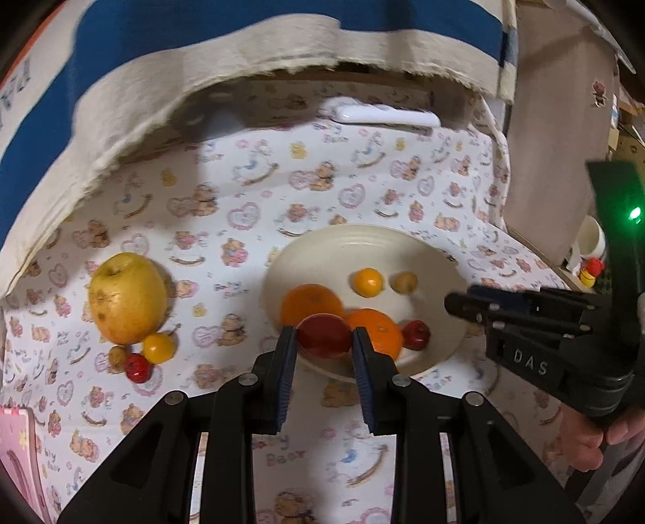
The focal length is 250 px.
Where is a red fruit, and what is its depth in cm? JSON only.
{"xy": [324, 337], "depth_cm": 11.8}
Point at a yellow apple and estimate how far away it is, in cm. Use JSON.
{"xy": [127, 296], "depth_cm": 16.2}
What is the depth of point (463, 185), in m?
0.35
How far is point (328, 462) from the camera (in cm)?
13.1
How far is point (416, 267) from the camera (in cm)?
26.2
